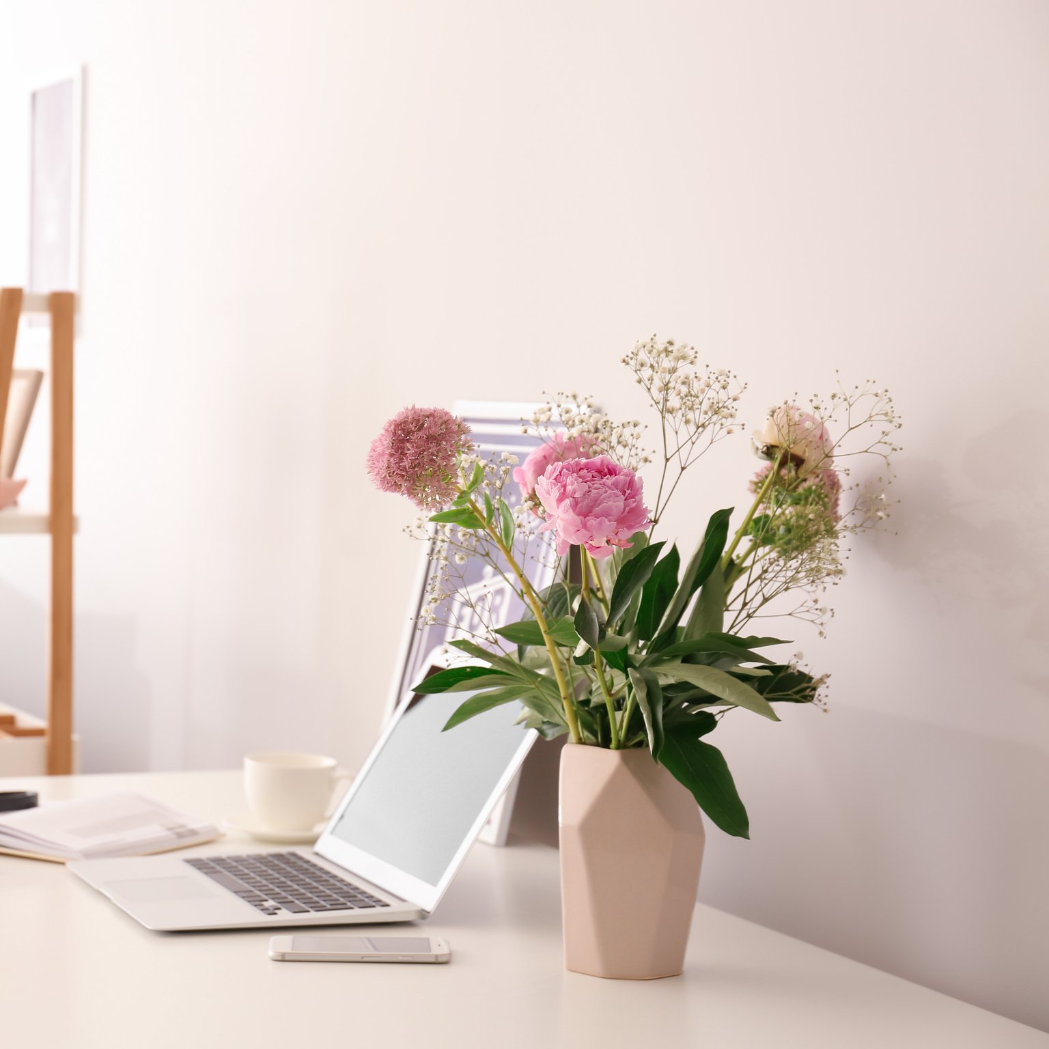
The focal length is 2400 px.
### How far does the camera sit from the open notebook located at x=52, y=829 in feet? Tell me briefly.
7 ft.

### what length is the silver laptop located at x=357, y=840
Use feet. Tell me briefly.
1 ft, roughly.

